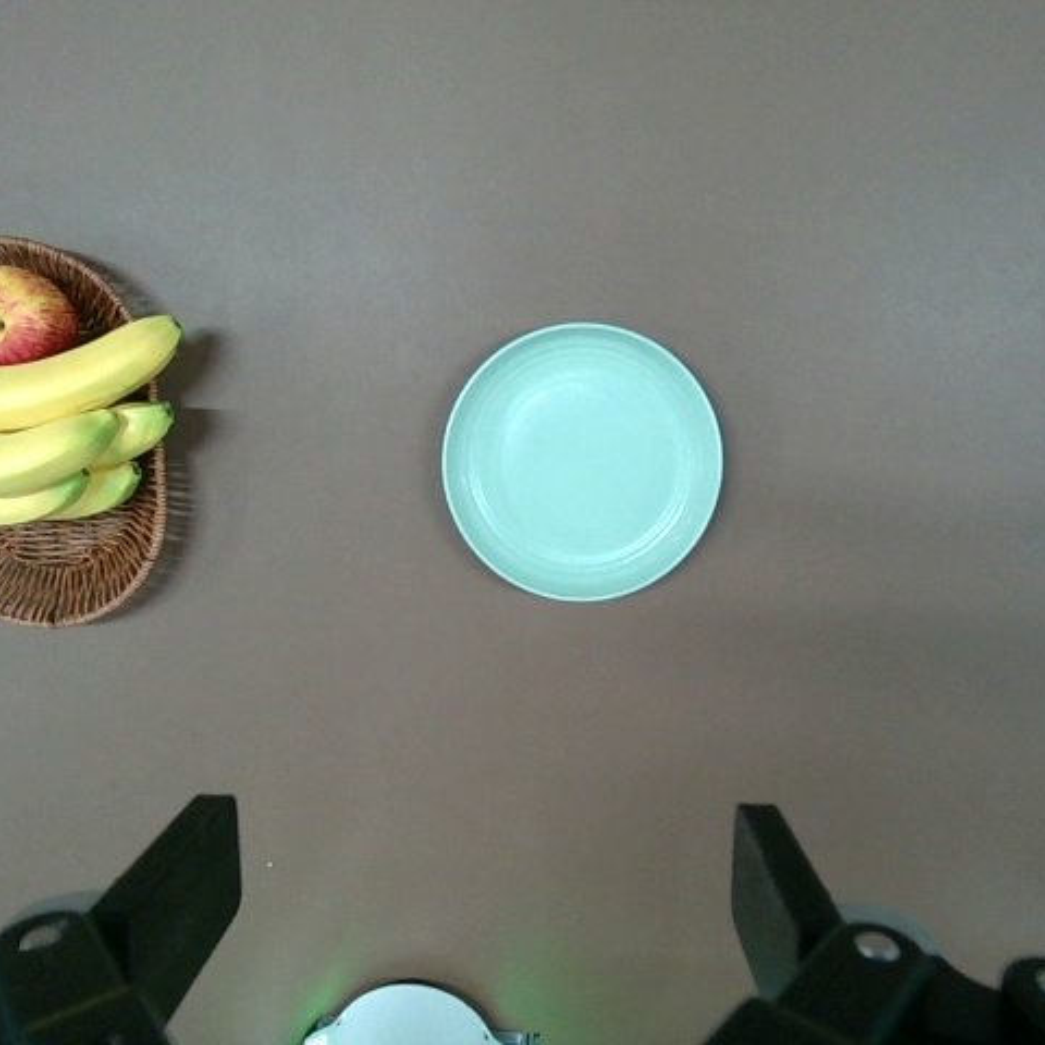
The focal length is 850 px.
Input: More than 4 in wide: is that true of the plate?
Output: Yes.
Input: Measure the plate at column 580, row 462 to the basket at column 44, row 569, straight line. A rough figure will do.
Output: 17 in.
